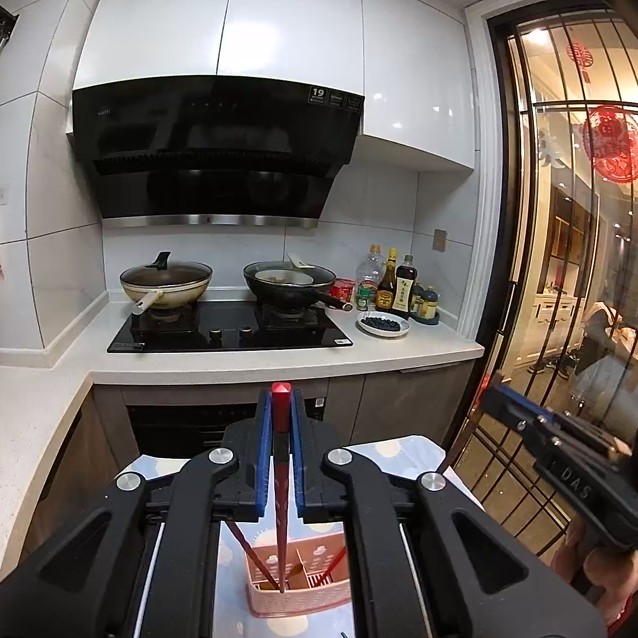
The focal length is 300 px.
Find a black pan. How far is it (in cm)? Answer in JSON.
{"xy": [278, 291], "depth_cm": 96.5}
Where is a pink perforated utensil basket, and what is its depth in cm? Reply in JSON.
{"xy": [316, 552], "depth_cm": 29.0}
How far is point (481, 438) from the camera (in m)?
0.996
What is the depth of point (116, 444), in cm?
79.9
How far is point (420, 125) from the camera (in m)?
0.815
